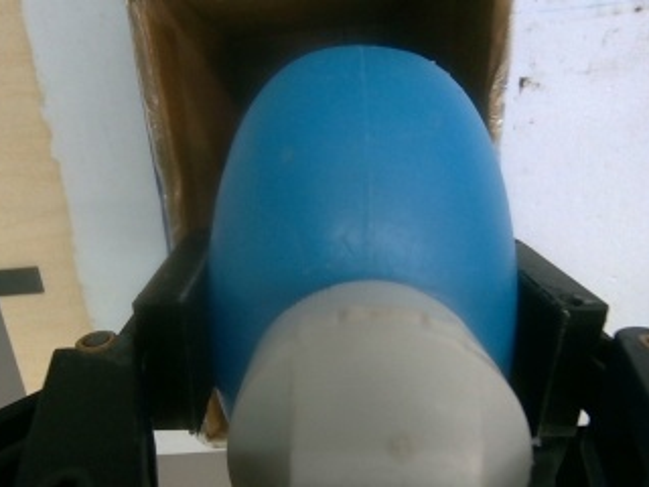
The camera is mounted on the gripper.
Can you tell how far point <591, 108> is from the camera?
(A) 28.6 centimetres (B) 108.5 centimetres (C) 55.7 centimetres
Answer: A
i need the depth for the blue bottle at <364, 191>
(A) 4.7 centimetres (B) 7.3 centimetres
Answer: B
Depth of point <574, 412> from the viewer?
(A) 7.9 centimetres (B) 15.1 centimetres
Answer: A
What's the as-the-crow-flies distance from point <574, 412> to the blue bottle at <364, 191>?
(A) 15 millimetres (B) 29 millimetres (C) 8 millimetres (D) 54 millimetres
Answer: D
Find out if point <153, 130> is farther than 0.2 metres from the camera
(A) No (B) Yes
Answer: A
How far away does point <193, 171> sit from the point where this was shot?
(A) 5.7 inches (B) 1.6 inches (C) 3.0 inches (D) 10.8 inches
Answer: A
